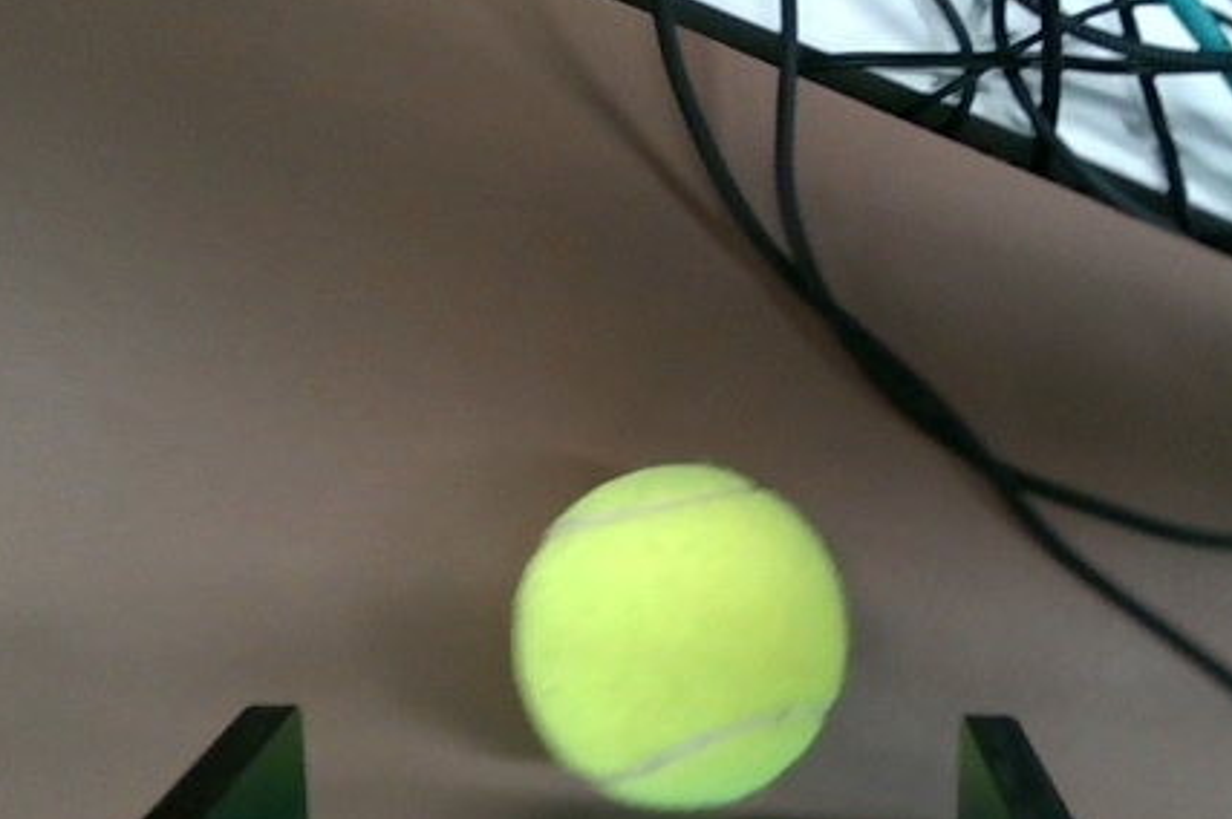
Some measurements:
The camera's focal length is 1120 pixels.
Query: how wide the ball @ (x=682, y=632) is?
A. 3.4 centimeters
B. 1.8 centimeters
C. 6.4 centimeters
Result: C. 6.4 centimeters
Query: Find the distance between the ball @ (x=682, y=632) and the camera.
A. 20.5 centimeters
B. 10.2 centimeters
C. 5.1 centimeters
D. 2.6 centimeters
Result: A. 20.5 centimeters
